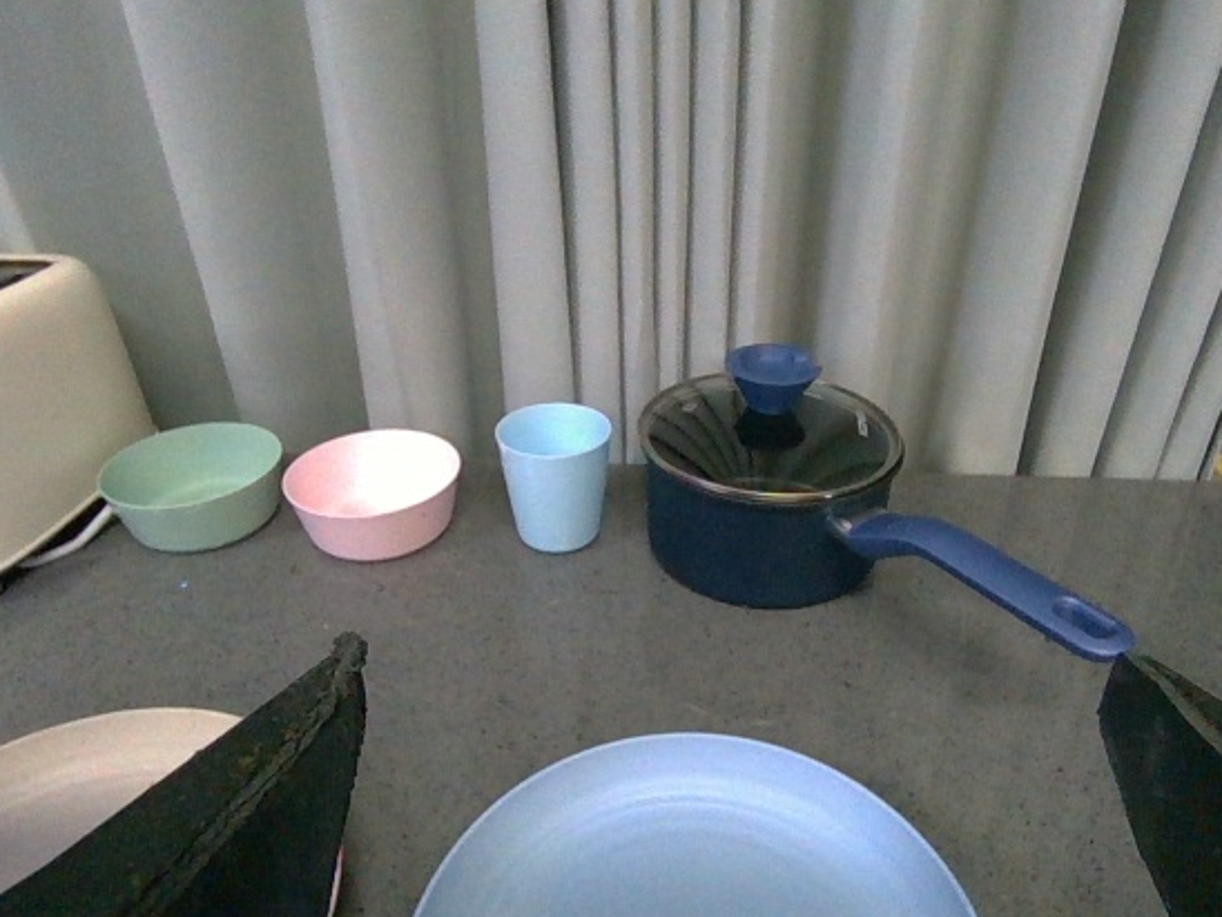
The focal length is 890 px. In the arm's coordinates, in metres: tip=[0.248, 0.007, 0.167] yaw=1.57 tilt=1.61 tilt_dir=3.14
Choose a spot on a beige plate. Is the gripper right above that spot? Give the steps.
Beige plate: at (52, 790)
Where the gripper would land: below the image
Offset right in the image ≈ -0.294 m
Offset up in the image ≈ 0.215 m
Image right, in the arm's axes = (cos(yaw), sin(yaw)) = (cos(1.57), sin(1.57)) = (0.001, 1.000)
Image up, in the arm's axes = (-sin(yaw), cos(yaw)) = (-1.000, 0.001)
Move = offset right × image right + offset up × image up = -0.294 × (0.001, 1.000) + 0.215 × (-1.000, 0.001) = (-0.215, -0.294) m
New position = tip + move = (0.248, 0.007) + (-0.215, -0.294) = (0.033, -0.287) m
Distance to move = √((-0.215)² + (-0.294)²) = 0.364 m
Lined up (within 0.02 m)? 0.364 ≥ 0.02, so no
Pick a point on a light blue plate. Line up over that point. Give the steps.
Light blue plate: at (699, 882)
Where the gripper would land: below the image
Offset right in the image ≈ 0.004 m
Offset up in the image ≈ 0.181 m
Image right, in the arm's axes = (cos(yaw), sin(yaw)) = (cos(1.57), sin(1.57)) = (0.001, 1.000)
Image up, in the arm's axes = (-sin(yaw), cos(yaw)) = (-1.000, 0.001)
Move = offset right × image right + offset up × image up = 0.004 × (0.001, 1.000) + 0.181 × (-1.000, 0.001) = (-0.181, 0.004) m
New position = tip + move = (0.248, 0.007) + (-0.181, 0.004) = (0.067, 0.011) m
Distance to move = √((-0.181)² + 0.004²) = 0.181 m
Lined up to begin with (within 0.02 m)? 0.181 ≥ 0.02, so no
